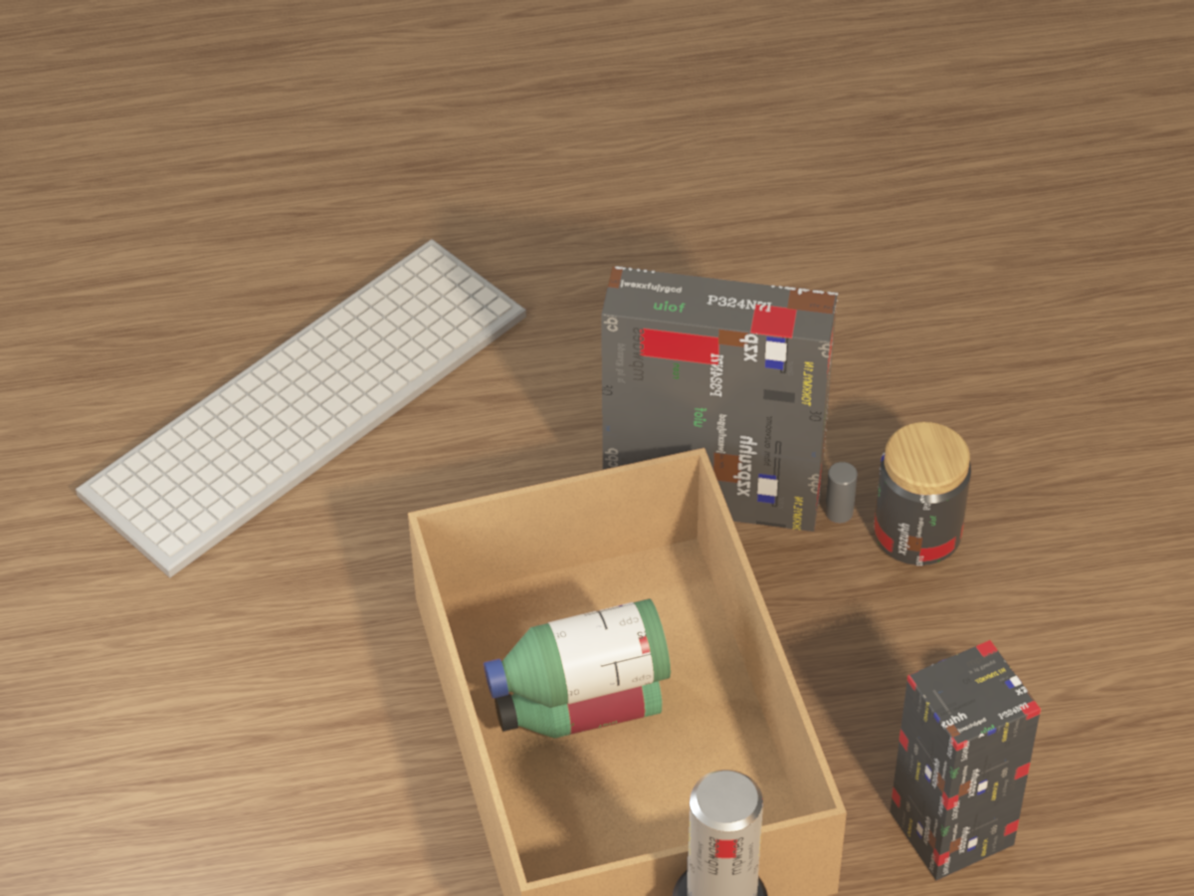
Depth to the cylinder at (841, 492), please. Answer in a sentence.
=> The estimated depth of the cylinder at (841, 492) from the camera is 254 centimetres.
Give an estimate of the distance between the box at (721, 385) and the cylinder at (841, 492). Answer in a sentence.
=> Measured in 3D, the distance from the box at (721, 385) to the cylinder at (841, 492) is 18 centimetres.
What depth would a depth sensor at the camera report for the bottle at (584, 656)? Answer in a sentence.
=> The distance between the lens and the bottle at (584, 656) is 233 centimetres.
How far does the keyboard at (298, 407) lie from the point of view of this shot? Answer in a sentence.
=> The estimated depth of the keyboard at (298, 407) from the camera is 264 centimetres.
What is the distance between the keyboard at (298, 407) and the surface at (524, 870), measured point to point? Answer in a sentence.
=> Measured point to point, the keyboard at (298, 407) and the surface at (524, 870) are 53 centimetres apart.
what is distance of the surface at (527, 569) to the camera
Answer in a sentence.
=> From where the picture was taken, the surface at (527, 569) is about 253 centimetres away.
